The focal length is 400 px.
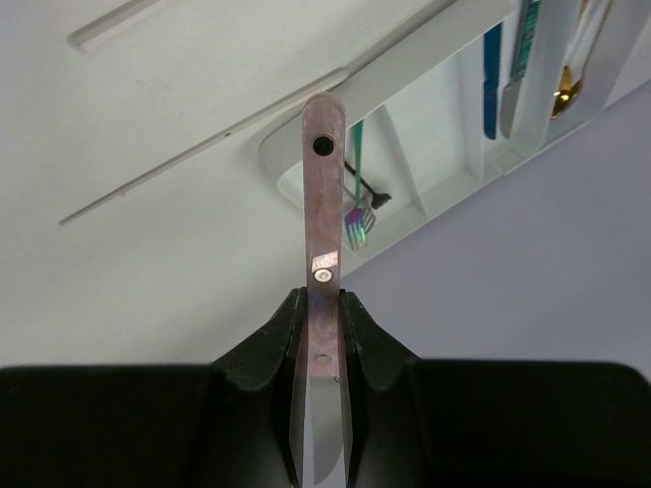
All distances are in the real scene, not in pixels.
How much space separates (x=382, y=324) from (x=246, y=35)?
48.2cm

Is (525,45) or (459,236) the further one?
(459,236)

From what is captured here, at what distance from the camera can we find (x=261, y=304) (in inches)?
22.78

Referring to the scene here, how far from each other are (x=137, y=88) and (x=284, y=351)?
205mm

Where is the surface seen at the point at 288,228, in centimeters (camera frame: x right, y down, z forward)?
(-3.7, -1.5, 43.9)

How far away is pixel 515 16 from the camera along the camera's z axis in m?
0.323

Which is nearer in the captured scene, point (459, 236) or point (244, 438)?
point (244, 438)

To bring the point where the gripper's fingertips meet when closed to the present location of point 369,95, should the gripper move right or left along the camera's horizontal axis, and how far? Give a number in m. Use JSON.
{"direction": "right", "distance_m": 0.034}

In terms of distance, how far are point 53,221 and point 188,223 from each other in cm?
10.2

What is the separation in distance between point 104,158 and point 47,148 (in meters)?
0.032

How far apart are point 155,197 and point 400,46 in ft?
0.707

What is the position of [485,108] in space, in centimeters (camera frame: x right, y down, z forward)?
(17.3, -14.2, 42.1)

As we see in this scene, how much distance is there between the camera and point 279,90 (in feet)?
0.916

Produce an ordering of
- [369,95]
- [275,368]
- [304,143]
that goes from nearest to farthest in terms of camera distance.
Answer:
[275,368]
[304,143]
[369,95]

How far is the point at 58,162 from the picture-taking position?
24.2 centimetres

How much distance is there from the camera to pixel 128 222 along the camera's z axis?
1.027ft

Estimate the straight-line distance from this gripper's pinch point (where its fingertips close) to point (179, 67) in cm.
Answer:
16.8

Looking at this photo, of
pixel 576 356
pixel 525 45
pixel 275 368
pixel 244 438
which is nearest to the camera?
pixel 244 438

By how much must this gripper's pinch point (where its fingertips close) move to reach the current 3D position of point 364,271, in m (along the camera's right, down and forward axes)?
(0.069, 0.027, 0.505)

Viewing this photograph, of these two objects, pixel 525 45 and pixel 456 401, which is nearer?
pixel 456 401

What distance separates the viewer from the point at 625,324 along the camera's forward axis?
1.674 feet

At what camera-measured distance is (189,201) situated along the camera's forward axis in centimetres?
32.8

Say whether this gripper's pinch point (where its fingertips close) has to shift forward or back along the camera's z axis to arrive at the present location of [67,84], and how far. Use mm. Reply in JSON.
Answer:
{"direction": "forward", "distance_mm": 59}

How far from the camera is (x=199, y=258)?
15.93 inches

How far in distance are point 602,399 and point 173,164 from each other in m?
0.286

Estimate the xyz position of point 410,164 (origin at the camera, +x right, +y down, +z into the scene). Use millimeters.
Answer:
(98, -87, 445)

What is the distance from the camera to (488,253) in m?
0.595
